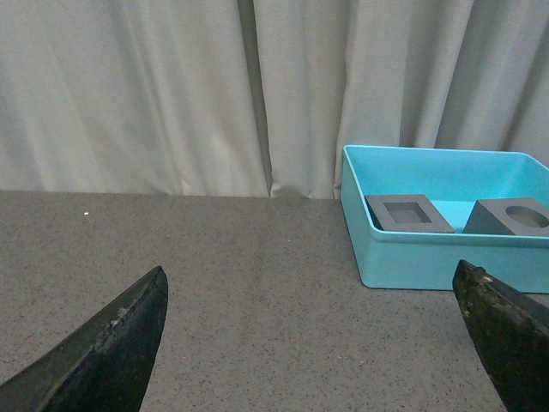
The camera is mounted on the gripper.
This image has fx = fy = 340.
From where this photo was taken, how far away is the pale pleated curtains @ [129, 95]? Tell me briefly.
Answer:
Looks like 0.534 metres.
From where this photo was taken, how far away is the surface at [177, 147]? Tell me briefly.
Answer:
Looks like 0.588 metres.
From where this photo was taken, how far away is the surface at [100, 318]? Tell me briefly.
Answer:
Looks like 0.075 metres.
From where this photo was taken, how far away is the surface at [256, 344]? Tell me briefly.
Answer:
Looks like 0.378 metres.
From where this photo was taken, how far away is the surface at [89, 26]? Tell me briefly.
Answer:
Looks like 0.475 metres.
